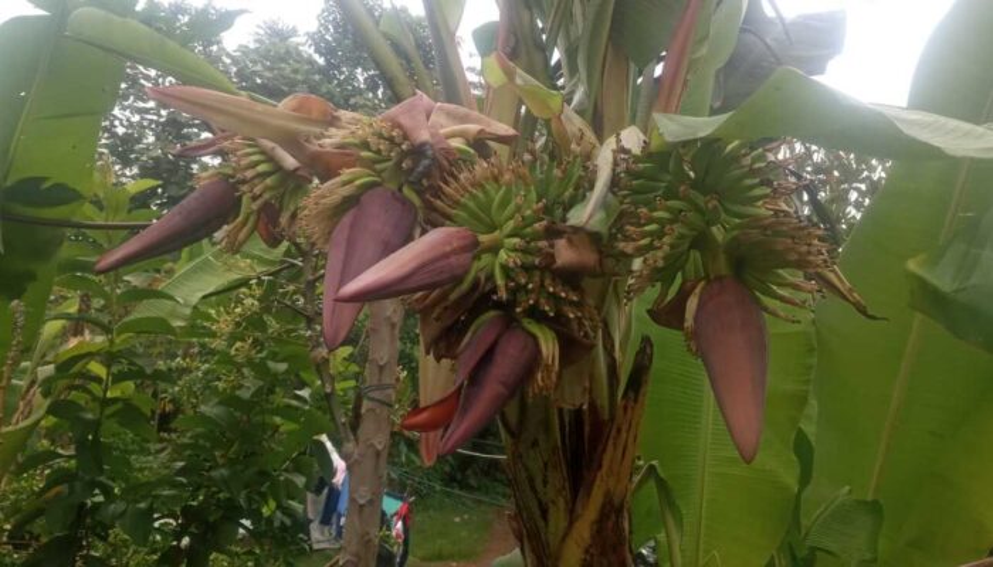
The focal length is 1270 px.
distance point (x=646, y=150) to the green banana bunch located at (x=718, y=226): 13cm.
straight-line distance point (x=695, y=394) to point (x=918, y=172): 48cm.
point (x=695, y=394) or point (x=646, y=150) in front: Point (x=646, y=150).
farther from lens, point (x=439, y=309) or point (x=918, y=172): Point (x=918, y=172).
